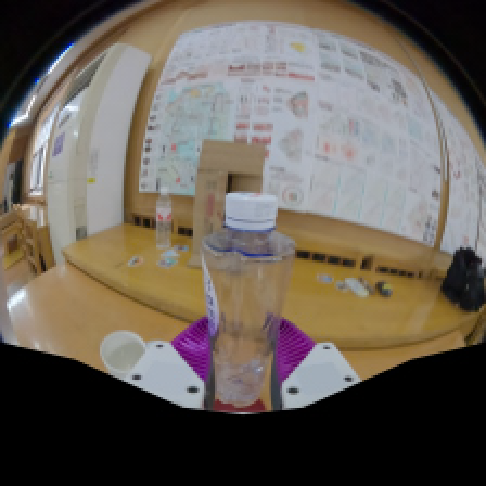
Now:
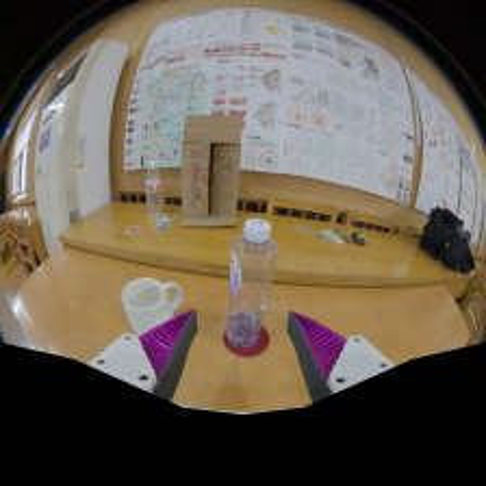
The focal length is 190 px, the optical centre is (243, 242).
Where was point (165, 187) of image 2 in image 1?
[179, 216]
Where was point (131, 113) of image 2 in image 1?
[149, 131]
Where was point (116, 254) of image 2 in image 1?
[113, 286]
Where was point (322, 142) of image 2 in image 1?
[351, 177]
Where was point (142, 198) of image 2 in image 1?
[153, 225]
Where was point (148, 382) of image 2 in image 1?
on the gripper
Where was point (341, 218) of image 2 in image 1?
[366, 263]
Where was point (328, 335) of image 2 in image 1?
on the gripper
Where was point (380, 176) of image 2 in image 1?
[409, 216]
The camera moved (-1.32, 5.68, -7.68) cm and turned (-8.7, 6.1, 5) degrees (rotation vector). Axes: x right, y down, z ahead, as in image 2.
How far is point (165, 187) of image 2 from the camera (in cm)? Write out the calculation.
In image 1: (179, 216)
Lens distortion: too large to triangulate
Depth by eye ≈ 89.1 cm
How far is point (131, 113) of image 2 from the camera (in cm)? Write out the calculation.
In image 1: (149, 131)
Lens distortion: too large to triangulate
Depth by eye ≈ 70.4 cm
